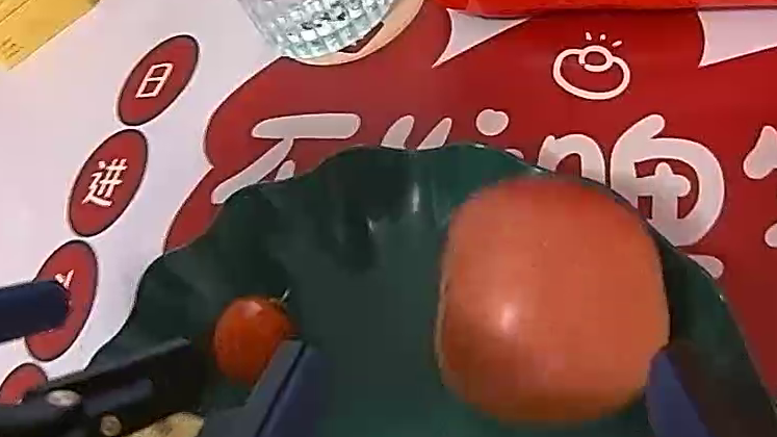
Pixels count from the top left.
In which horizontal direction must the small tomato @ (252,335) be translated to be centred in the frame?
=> right
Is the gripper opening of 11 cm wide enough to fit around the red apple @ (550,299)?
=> yes
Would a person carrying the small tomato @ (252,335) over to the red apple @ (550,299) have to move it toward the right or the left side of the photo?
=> right
